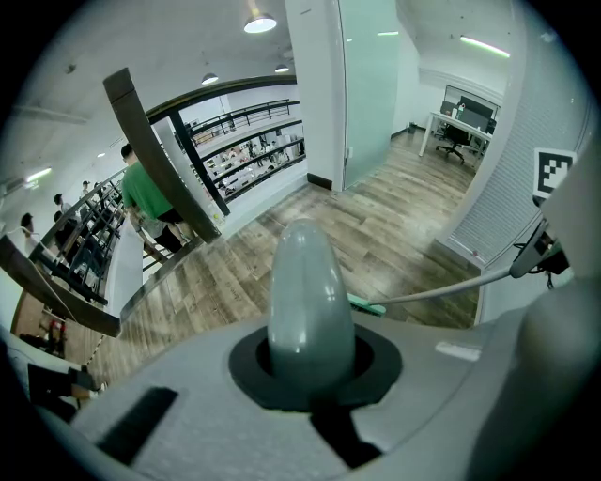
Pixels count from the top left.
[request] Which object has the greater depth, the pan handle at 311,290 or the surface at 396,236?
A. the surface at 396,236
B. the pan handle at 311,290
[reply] A. the surface at 396,236
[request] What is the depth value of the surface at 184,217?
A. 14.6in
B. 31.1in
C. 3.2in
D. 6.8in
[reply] B. 31.1in
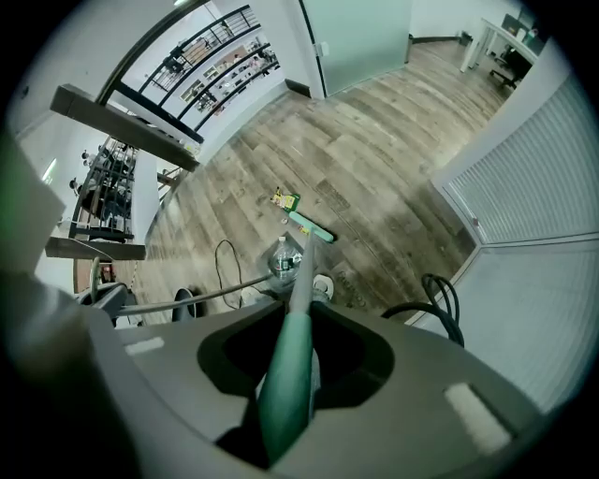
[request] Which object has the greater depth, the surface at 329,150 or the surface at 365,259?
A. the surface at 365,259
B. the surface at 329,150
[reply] B. the surface at 329,150
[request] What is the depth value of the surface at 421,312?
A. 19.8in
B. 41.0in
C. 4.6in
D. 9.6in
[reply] A. 19.8in
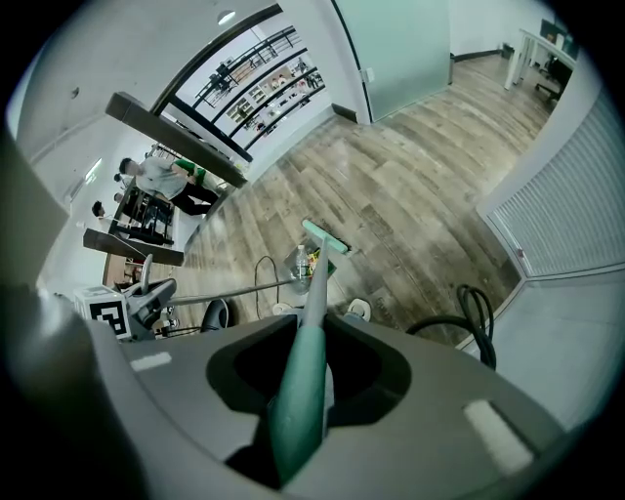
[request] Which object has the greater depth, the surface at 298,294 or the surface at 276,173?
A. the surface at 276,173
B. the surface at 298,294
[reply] A. the surface at 276,173
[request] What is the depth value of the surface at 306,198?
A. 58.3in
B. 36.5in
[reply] B. 36.5in
